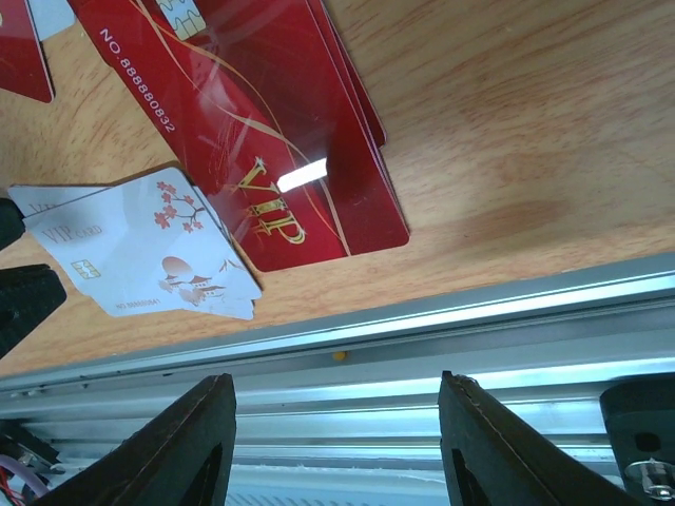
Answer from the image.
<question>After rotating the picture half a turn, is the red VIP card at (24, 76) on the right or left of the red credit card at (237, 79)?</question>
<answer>right</answer>
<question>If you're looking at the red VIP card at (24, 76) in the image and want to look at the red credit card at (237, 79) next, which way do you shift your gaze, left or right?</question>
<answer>right</answer>
